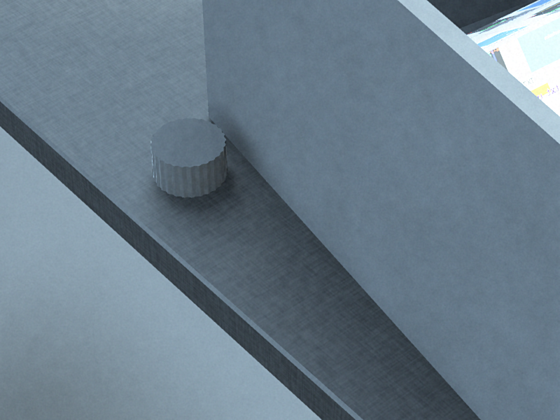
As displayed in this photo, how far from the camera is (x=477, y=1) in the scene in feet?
3.700

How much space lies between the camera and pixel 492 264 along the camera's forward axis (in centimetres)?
80.6

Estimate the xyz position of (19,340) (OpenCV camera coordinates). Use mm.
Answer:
(-294, 147, 1840)

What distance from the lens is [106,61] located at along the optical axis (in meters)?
1.118

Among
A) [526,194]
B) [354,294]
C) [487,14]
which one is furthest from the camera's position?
[487,14]

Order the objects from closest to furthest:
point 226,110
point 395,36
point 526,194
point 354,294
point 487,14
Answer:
point 526,194 < point 395,36 < point 354,294 < point 226,110 < point 487,14

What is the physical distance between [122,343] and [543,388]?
1.075m

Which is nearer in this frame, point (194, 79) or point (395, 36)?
point (395, 36)

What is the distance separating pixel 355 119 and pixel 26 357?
1.018 metres

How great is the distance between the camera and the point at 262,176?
1.028 m

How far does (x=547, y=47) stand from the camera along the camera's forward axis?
0.821 metres

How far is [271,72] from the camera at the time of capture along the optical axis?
0.957m

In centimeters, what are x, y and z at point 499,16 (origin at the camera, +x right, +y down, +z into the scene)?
(15.4, -13.6, 114.4)

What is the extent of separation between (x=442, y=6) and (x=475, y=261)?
0.334 meters

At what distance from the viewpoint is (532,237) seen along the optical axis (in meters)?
0.763

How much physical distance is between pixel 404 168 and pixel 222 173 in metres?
0.197

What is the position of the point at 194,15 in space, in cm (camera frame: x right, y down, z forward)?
(-6.0, -13.8, 115.5)

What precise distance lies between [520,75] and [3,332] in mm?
1140

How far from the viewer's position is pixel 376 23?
0.820 m

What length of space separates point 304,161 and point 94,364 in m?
0.902

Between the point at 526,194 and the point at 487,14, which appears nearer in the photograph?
the point at 526,194

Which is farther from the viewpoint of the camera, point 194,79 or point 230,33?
point 194,79

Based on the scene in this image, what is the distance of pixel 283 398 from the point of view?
1.773 m
